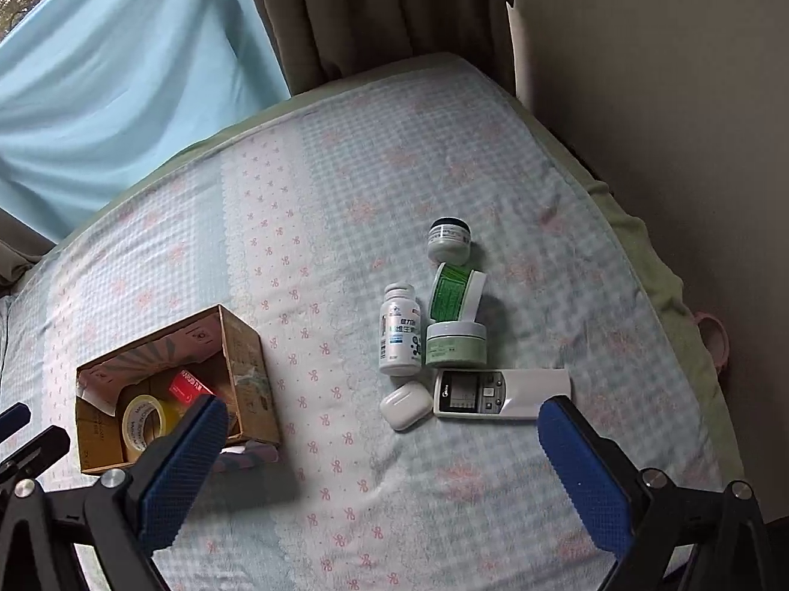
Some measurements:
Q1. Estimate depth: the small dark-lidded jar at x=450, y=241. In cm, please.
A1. 44.9 cm

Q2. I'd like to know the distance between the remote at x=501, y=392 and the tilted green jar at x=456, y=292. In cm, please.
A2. 12.3 cm

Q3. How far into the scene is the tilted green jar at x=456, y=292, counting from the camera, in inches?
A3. 15.9 in

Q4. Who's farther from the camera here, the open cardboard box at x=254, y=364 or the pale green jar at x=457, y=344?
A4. the open cardboard box

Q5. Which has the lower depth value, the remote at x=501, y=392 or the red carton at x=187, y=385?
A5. the remote

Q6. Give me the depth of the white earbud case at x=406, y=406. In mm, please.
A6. 409 mm

